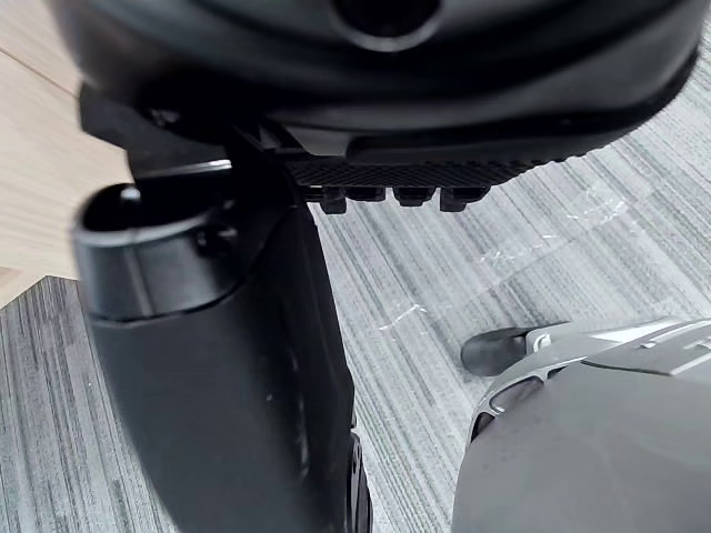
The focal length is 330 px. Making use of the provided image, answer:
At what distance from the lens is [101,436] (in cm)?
73.3

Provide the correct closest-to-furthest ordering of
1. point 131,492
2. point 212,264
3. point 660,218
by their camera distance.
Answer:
point 212,264
point 660,218
point 131,492

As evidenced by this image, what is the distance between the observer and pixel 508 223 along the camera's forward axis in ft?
1.91

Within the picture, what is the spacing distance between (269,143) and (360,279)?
0.58 meters

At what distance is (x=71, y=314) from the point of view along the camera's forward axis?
839 mm

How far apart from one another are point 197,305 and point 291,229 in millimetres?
22

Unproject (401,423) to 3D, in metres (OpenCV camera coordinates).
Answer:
(0.068, 0.258, 0.571)

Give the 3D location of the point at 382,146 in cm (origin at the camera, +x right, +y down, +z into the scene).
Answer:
(0.4, -2.3, 6.0)

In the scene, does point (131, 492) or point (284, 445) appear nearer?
point (284, 445)

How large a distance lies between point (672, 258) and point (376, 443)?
22.02 inches

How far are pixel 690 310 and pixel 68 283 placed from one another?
4.311 feet

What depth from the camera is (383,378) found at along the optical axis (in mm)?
593

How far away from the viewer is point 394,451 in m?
0.56

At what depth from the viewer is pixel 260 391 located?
0.06 meters

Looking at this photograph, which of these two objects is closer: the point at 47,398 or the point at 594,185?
the point at 594,185

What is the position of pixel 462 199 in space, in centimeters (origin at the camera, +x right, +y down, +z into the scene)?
(3.1, -2.3, 10.2)

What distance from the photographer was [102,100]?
54mm

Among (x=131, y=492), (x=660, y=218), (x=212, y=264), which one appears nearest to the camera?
(x=212, y=264)

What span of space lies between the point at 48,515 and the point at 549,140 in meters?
1.16

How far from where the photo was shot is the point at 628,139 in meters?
0.56

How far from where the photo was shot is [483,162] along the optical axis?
7.0cm

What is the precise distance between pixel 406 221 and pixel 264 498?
0.60 m
